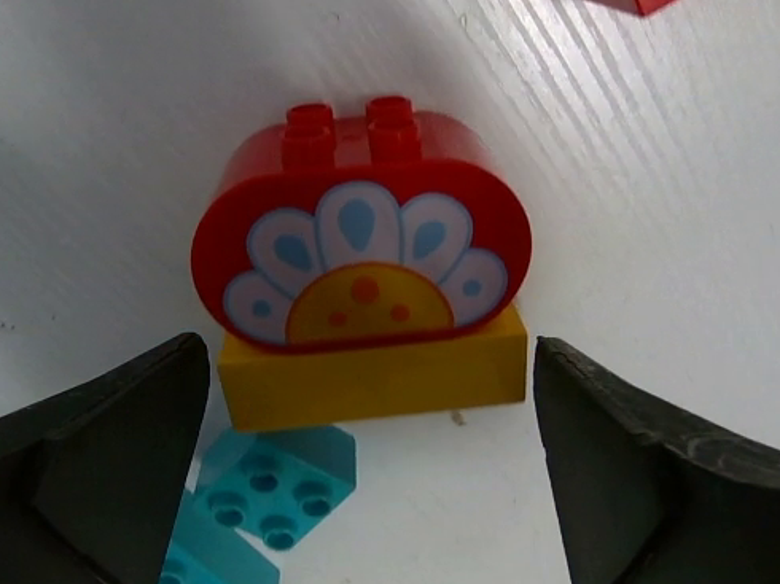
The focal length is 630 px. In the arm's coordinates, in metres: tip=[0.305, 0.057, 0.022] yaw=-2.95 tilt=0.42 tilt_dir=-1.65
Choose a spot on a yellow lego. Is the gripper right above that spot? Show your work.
Yellow lego: at (371, 373)
Going straight down, the gripper lands at: (368, 349)
Error right in the image ≈ -0.001 m
Error up in the image ≈ 0.007 m, ignoring height (the point only appears below the landing spot because of the viewpoint)
Image right, in the arm's axes = (cos(yaw), sin(yaw)) = (cos(-2.95), sin(-2.95)) = (-0.982, -0.190)
Image up, in the arm's axes = (-sin(yaw), cos(yaw)) = (0.190, -0.982)
Move = error right × image right + error up × image up = -0.001 × (-0.982, -0.190) + 0.007 × (0.190, -0.982) = (0.002, -0.007) m
New position = tip + move = (0.305, 0.057) + (0.002, -0.007) = (0.307, 0.050) m
Length of the move = √(0.002² + (-0.007)²) = 0.007 m
Lined up (within 0.02 m)? 0.007 < 0.02, so yes
